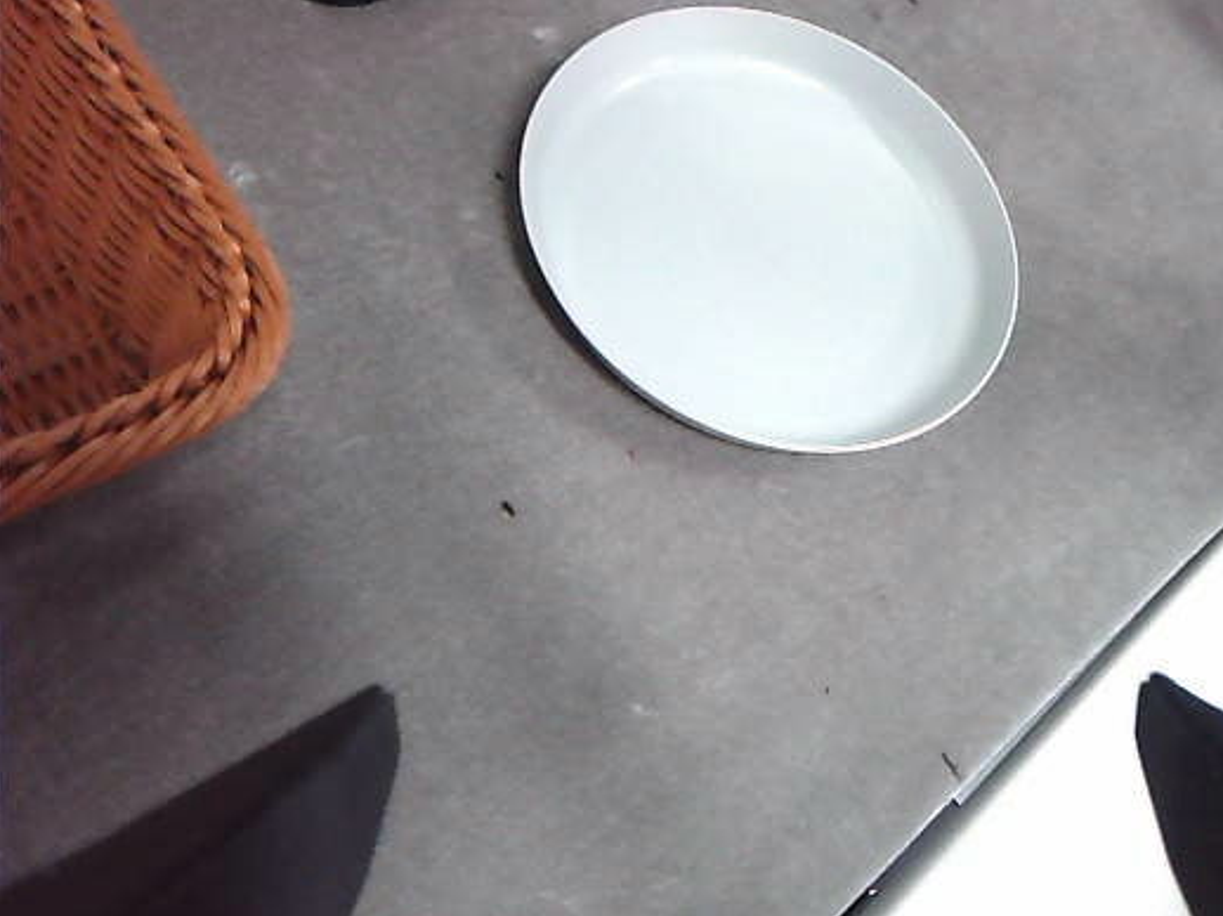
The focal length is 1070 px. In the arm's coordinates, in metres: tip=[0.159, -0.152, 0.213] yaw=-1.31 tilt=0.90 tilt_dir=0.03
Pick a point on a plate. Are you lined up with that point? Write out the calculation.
Plate: at (768, 225)
Going straight down, the gripper lands at: (573, 910)
Offset right in the image: about 0.049 m
Offset up in the image: about 0.235 m
Image right, in the arm's axes = (cos(yaw), sin(yaw)) = (cos(-1.31), sin(-1.31)) = (0.258, -0.966)
Image up, in the arm's axes = (-sin(yaw), cos(yaw)) = (0.966, 0.258)
Move = offset right * image right + offset up * image up = 0.049 * (0.258, -0.966) + 0.235 * (0.966, 0.258) = (0.240, 0.013) m
Goal = tip + move = (0.159, -0.152) + (0.240, 0.013) = (0.399, -0.139) m
Length of the move = sqrt(0.240^2 + 0.013^2) = 0.240 m
Lined up (within 0.02 m)? 0.240 >= 0.02, so no
